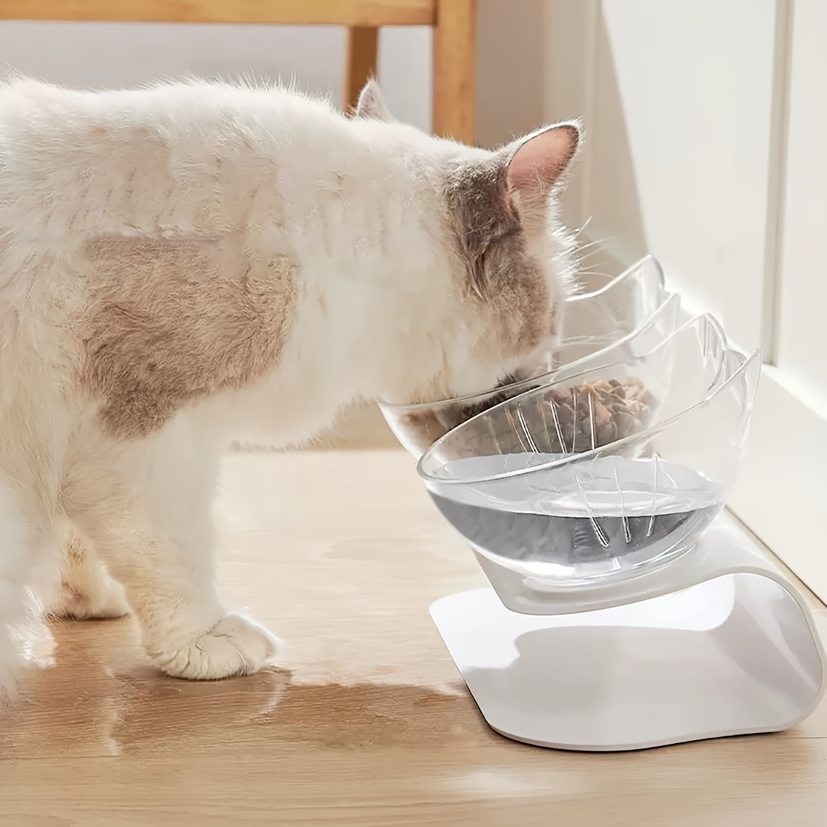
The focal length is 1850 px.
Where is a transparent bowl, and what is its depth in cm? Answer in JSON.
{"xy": [595, 478], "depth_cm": 72.5}
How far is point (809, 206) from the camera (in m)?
0.849
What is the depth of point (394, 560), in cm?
89.0
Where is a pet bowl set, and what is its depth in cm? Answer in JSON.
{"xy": [617, 539], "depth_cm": 72.4}
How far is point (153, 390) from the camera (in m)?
0.721
